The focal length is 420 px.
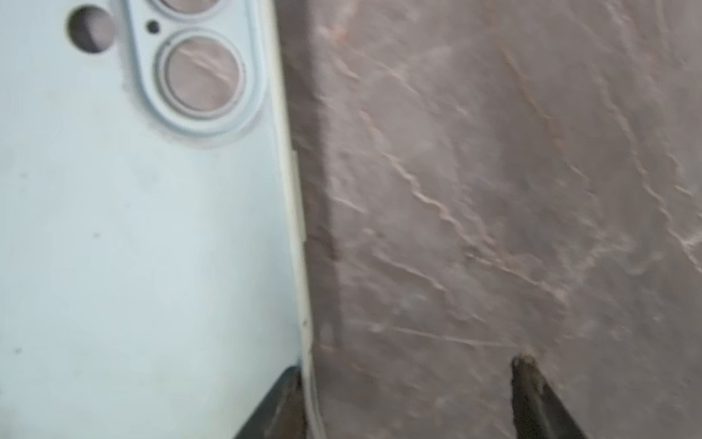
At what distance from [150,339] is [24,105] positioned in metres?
0.05

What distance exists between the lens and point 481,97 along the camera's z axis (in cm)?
9.5

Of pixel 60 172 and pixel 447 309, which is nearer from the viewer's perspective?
pixel 60 172

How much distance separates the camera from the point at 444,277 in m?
0.11

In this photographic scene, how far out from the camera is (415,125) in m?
0.10

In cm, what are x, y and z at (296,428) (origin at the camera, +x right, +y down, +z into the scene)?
(-0.9, 3.5, 8.7)

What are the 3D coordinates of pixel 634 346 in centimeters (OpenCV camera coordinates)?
(8.5, 3.5, 12.3)

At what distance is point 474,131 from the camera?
9.7cm

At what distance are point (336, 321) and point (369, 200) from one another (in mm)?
28

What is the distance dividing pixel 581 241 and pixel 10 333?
0.421ft

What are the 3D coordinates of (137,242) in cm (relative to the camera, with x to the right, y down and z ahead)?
(-4.2, 0.3, 9.3)

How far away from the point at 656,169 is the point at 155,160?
12.5 centimetres

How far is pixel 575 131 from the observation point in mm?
101

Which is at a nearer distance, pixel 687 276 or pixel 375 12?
pixel 375 12

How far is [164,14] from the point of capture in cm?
8.2

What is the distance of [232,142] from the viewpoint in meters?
0.09

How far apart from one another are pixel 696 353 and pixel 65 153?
0.17m

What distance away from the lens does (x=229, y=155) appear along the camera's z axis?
91 millimetres

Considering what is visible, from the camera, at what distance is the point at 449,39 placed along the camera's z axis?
0.297 feet

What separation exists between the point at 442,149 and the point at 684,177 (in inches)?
2.96
